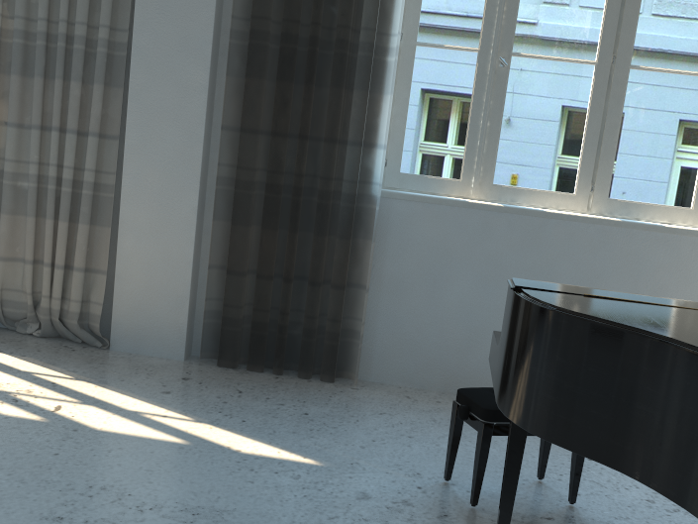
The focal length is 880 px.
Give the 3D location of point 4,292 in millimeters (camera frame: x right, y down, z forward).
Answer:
(-1694, 152, 4309)

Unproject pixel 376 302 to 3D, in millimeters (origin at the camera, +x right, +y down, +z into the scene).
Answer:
(132, 194, 4177)

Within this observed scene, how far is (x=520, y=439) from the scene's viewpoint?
2.34 metres

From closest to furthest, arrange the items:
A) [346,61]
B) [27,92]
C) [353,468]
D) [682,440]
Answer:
[682,440], [353,468], [346,61], [27,92]

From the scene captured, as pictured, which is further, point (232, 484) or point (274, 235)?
point (274, 235)

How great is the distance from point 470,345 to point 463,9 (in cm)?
155

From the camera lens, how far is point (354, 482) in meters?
2.93

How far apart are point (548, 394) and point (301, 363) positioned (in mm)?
2287

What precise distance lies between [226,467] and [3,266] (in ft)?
6.44

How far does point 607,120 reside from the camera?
13.3ft

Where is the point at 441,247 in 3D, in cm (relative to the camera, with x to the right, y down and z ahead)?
(43, -7, 411)

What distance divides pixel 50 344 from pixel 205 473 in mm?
1690

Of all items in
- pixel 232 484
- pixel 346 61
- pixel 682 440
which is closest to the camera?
pixel 682 440

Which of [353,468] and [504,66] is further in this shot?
[504,66]

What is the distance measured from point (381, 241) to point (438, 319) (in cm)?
46

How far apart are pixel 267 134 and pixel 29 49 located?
120 cm

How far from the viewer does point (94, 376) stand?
12.4 ft

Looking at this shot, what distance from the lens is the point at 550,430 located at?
6.33ft

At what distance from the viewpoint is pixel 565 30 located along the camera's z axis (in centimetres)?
403

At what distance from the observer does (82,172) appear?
4209 mm

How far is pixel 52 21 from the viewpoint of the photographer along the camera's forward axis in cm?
415

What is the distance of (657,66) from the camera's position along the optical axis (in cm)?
400

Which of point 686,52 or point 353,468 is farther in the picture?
point 686,52
